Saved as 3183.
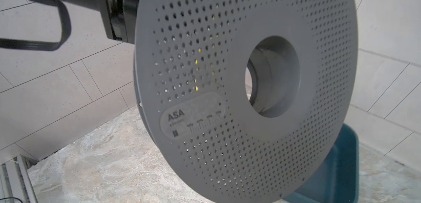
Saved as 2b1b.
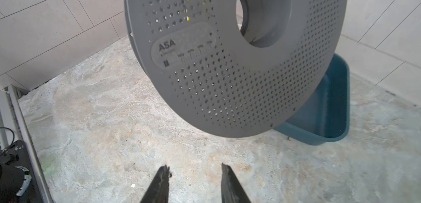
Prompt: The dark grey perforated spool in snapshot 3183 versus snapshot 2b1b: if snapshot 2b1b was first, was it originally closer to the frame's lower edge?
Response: No

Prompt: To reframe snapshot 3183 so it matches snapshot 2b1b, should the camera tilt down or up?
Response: Down

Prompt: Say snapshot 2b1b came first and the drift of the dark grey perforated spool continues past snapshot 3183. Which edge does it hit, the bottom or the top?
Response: The bottom

